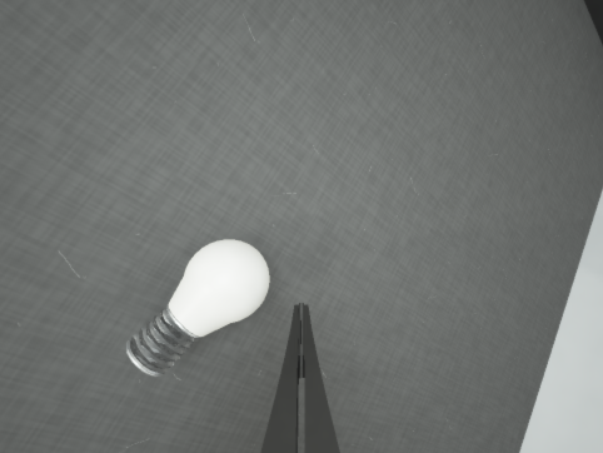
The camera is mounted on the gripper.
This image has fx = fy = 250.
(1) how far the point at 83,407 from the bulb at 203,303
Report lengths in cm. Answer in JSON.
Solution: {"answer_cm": 9.7}
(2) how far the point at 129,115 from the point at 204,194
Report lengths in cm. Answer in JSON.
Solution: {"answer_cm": 5.8}
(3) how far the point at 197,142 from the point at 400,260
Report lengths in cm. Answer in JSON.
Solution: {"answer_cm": 19.3}
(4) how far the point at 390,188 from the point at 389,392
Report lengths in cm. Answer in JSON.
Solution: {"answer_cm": 18.8}
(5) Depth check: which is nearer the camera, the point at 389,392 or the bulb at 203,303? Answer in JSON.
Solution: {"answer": "bulb at 203,303"}
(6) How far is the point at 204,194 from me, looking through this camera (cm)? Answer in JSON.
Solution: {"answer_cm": 16.1}
